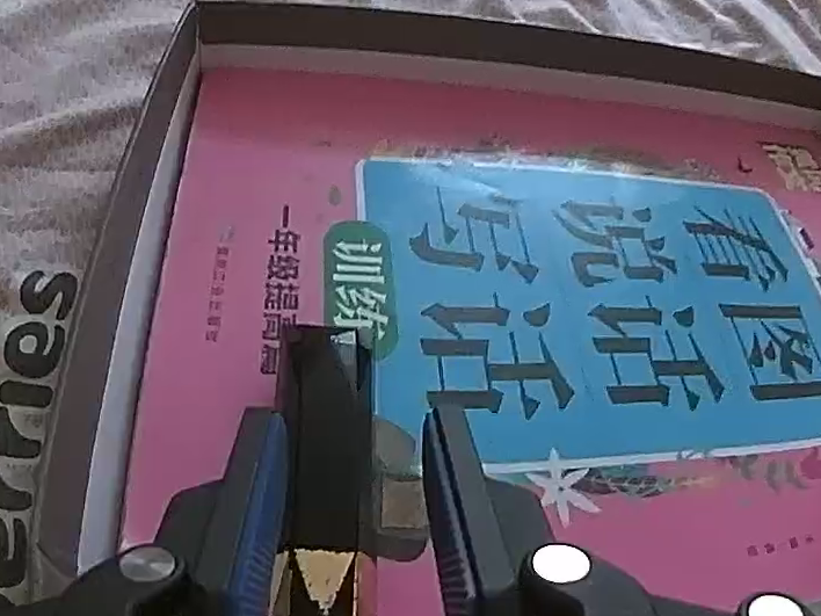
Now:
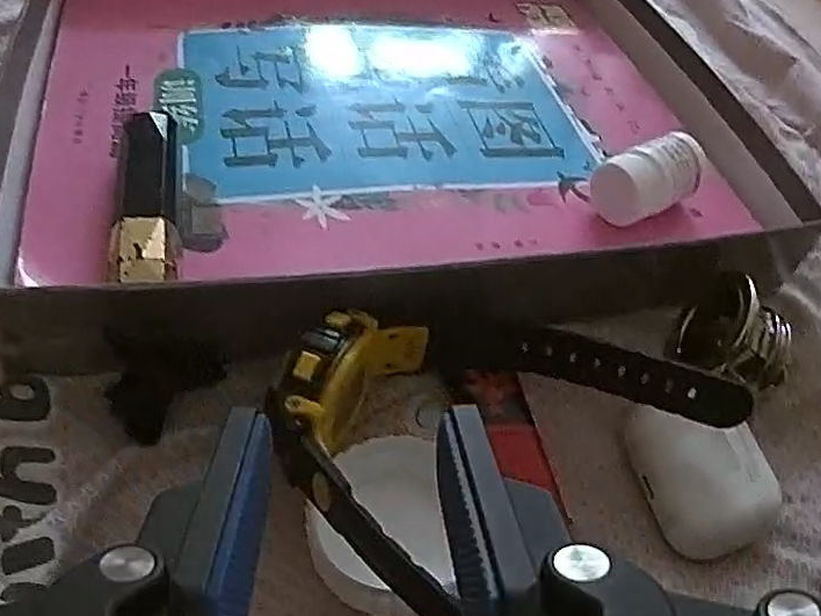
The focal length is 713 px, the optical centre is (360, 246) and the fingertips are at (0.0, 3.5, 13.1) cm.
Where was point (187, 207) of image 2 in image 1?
[379, 483]
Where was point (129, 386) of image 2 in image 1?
out of view
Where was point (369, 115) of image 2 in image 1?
[618, 328]
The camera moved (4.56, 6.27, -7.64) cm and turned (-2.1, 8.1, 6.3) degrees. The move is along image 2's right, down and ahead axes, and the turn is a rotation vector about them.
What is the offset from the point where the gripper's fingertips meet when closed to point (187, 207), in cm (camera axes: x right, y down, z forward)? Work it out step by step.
Same point in image 1: (379, 483)
Lens distortion: small
With the camera's turn undone = (379, 483) rotated by (2.1, -8.1, -6.3) degrees = (303, 457)
Parallax in y = 457 - 207 = 250 px
Pixels from centre = 457 - 246 = 211 px
Depth = (focal length · move down - pixels from centre · move ahead) / parallax = (713 · 6.27 - 211 · (-7.64)) / 250 = (4470.51 - (-1612.04)) / 250 = 6082.55 / 250 = 24.3 cm
Right of the camera = (x - centre x) · depth / focal length = (187 - 360) · 24.3 / 713 = -5.9 cm
Down from the camera = (y - centre y) · depth / focal length = (207 - 246) · 24.3 / 713 = -1.3 cm
From the fingertips = (right, down, depth) - fingertips = (-5.9, -1.3, 24.3) - (0.0, 3.5, 13.1) = (-5.9, -4.8, 11.2) cm
Would closing now pinch that exact spot? no
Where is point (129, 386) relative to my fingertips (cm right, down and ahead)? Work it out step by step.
Same point in image 1: out of view, so can't triangulate
Depth by eye ≈ 18.7 cm
Right of the camera ≈ -6.4 cm
Down from the camera ≈ 3.9 cm
From the fingertips = (right, down, depth) - fingertips = (-6.4, 3.9, 18.7) - (0.0, 3.5, 13.1) = (-6.4, 0.4, 5.6) cm
Would closing now pinch that exact spot? no
